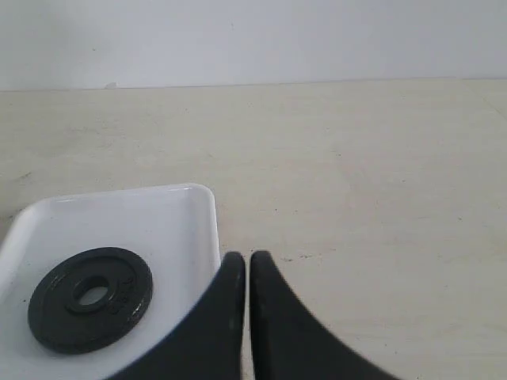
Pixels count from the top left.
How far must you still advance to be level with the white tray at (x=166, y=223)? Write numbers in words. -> Twenty-four centimetres
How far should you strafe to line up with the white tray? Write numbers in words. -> Eight centimetres left
